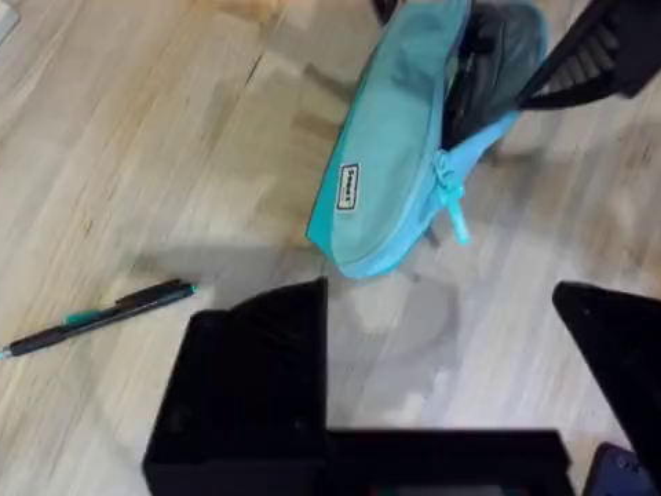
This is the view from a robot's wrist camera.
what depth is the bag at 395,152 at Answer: Approx. 13.1in.
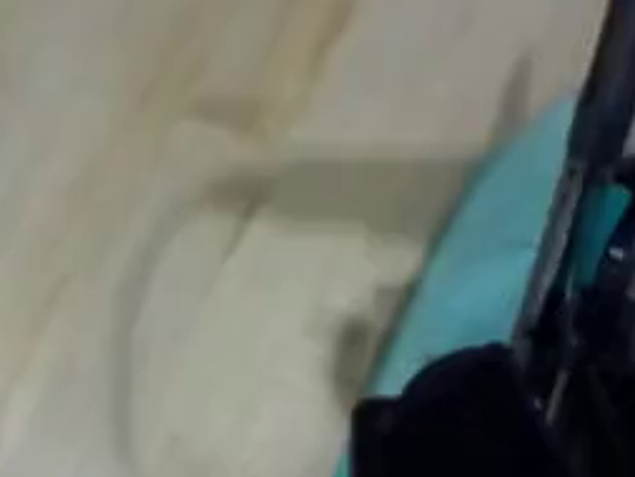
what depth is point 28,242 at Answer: Approx. 15.8in.
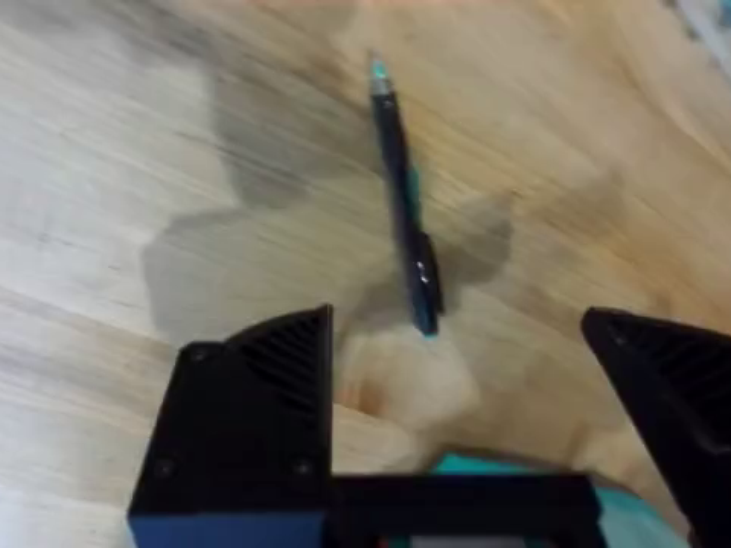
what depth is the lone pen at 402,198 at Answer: Approx. 10.8in.
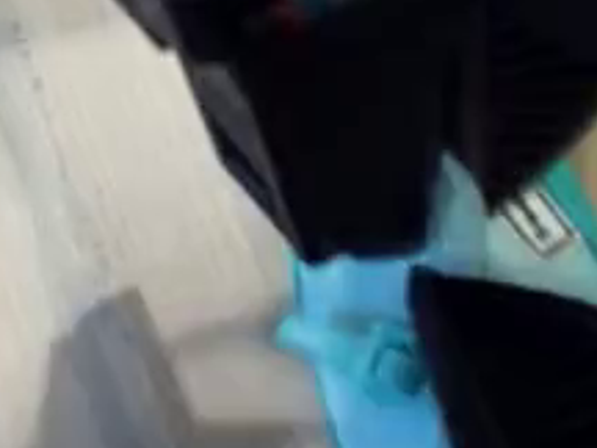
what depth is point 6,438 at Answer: Approx. 12.8in.
